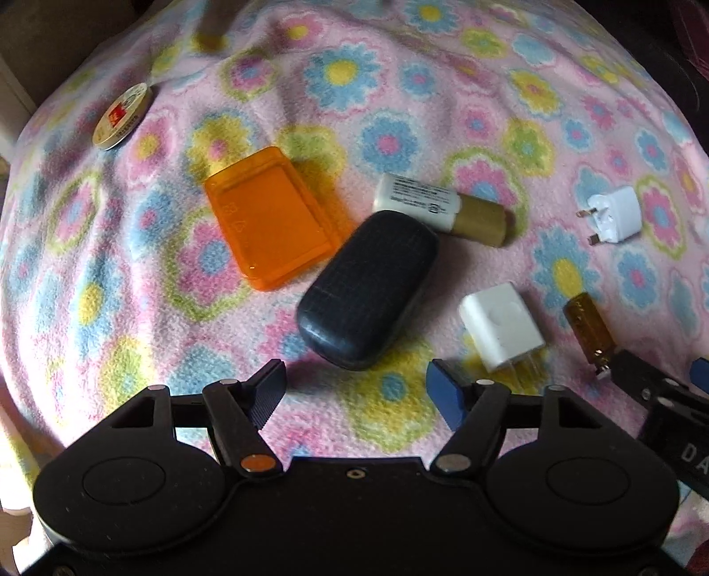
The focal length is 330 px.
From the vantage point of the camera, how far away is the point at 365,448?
142mm

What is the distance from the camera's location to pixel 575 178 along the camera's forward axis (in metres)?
0.21

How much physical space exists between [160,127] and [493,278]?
272 millimetres

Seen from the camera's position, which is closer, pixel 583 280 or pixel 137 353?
pixel 137 353

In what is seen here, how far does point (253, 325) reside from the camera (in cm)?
17.2

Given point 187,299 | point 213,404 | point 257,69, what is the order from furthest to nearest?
1. point 257,69
2. point 187,299
3. point 213,404

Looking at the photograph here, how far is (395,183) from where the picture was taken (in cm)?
18.8

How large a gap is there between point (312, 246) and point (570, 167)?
0.692 feet

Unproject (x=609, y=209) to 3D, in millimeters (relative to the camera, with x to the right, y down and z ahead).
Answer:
(174, -55, 175)

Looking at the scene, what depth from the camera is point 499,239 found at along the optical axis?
7.22 inches

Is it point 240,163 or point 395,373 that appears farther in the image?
point 240,163

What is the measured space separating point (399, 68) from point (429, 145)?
2.86 inches

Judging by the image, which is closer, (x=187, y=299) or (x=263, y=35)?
(x=187, y=299)

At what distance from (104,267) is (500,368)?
258mm

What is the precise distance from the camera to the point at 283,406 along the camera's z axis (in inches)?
5.91

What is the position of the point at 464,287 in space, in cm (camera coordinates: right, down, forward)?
(6.1, -0.1, 18.2)

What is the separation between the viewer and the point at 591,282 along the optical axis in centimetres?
18.6

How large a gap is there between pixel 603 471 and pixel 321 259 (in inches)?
6.61

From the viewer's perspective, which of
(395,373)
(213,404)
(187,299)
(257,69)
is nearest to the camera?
(213,404)

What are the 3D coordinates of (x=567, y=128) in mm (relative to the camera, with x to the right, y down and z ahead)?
(180, -137, 217)

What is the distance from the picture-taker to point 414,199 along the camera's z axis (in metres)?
0.18

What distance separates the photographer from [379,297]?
15.0 cm

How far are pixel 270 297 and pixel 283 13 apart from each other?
0.28 metres
